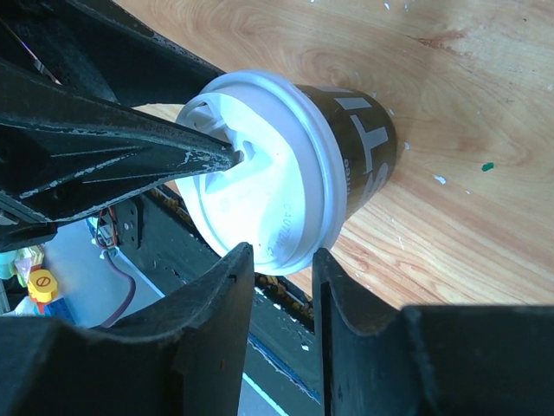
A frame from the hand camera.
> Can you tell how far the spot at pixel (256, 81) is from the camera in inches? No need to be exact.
6 in
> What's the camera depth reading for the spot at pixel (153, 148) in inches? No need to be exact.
6 in
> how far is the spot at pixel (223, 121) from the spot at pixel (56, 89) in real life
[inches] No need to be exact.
2 in
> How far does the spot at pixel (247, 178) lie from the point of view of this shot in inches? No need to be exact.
6 in
